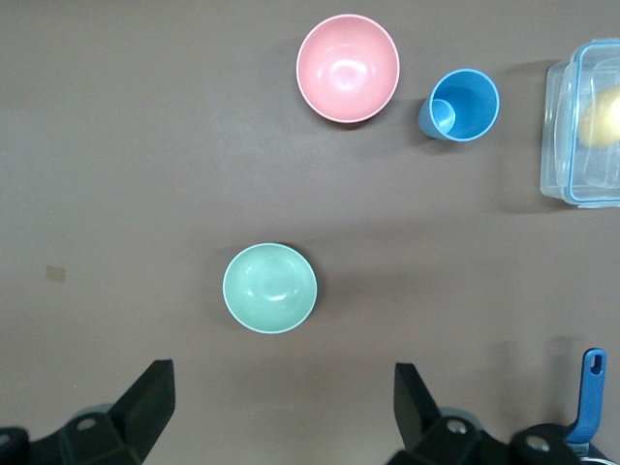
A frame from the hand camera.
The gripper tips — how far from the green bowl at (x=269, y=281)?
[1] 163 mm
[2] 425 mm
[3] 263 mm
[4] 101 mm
[2] 425 mm
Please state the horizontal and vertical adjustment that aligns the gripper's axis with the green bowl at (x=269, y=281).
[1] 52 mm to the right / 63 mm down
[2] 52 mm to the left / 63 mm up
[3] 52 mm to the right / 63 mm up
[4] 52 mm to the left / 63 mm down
[4] 52 mm to the left / 63 mm down
